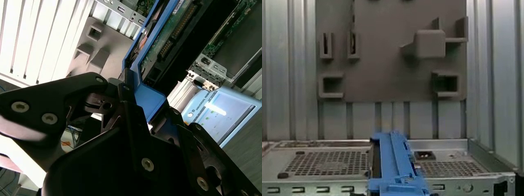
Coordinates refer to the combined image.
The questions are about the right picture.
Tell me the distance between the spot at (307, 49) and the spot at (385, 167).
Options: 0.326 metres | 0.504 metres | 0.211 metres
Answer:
0.326 metres
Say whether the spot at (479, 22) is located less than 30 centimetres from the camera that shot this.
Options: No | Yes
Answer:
No
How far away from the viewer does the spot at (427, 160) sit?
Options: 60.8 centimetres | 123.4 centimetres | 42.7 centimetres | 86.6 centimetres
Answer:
42.7 centimetres
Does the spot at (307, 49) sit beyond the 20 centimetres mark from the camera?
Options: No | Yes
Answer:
Yes
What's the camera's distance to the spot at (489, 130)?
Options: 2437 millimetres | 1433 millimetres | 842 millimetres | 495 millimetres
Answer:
495 millimetres
